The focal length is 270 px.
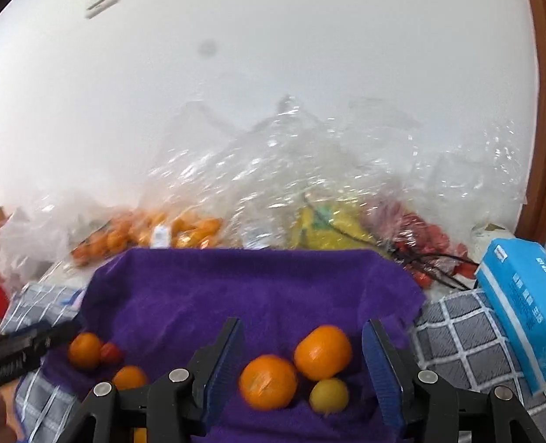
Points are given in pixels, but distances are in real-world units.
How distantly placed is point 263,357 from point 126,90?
0.474 m

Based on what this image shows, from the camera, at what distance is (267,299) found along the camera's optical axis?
0.277 metres

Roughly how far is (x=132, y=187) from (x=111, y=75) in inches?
8.97

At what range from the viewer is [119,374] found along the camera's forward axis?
176 millimetres

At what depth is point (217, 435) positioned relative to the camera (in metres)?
0.128

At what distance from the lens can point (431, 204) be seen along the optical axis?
318 millimetres

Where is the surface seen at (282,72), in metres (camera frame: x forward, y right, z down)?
(0.353, 0.008, -0.219)

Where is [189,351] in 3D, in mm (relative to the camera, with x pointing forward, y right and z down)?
(226, -82, 120)

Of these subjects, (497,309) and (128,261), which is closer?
(497,309)

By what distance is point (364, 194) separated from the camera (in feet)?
0.968

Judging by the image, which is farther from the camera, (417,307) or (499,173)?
(499,173)

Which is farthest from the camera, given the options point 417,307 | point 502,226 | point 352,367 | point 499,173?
point 502,226

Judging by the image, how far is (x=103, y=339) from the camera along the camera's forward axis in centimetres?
24.4

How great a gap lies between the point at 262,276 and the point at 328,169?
143 millimetres

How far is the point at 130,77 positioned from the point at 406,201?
491mm

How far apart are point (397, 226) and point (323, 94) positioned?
0.215 meters

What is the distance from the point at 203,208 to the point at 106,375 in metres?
0.265

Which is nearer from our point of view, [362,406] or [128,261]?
[362,406]

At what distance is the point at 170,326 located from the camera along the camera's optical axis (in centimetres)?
25.5

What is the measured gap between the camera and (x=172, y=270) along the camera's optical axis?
0.326 m

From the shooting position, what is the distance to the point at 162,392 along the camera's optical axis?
0.206ft

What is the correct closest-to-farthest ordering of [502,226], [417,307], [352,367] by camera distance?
[352,367] < [417,307] < [502,226]

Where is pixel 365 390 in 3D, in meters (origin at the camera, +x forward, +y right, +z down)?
(0.156, 0.064, 0.119)
